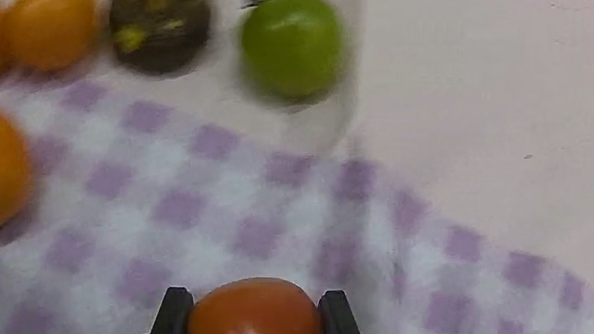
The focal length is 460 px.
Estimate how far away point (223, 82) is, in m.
0.162
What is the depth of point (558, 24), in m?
0.206
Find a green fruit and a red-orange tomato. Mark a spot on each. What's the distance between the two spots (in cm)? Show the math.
Green fruit: pixel (290, 38), depth ≈ 14.0 cm
Red-orange tomato: pixel (253, 332), depth ≈ 9.7 cm
Difference across the image ≈ 8.0 cm
Depth difference = 14.0 − 9.7 = 4.3 cm
Straight-line distance = √(difference across the image² + depth difference²) = √(8.0² + 4.3²) = 9.1 cm
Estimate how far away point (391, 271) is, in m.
0.131
